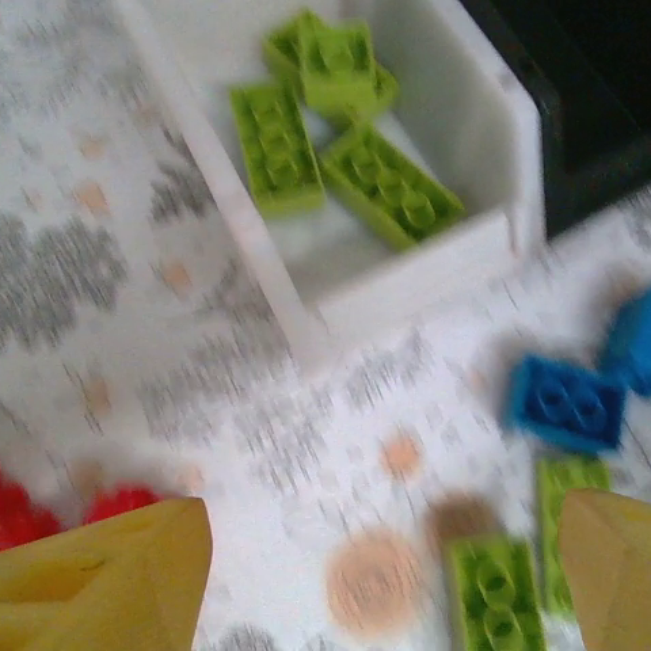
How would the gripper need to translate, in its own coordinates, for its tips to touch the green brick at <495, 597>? right 4.4 cm, then down 11.0 cm, then forward 6.7 cm
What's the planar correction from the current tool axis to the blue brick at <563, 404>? right 7.9 cm, then down 5.8 cm
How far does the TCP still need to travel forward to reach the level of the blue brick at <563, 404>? 12.0 cm
